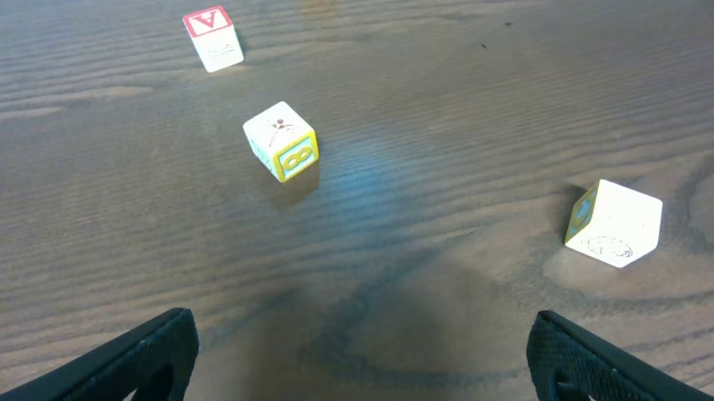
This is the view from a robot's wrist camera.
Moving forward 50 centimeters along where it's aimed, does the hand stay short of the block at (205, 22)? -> no
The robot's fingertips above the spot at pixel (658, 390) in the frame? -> yes
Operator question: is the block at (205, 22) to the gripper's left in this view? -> yes
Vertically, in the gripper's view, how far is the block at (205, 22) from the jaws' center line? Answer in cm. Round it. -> 7 centimeters up
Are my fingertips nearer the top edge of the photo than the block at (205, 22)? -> no
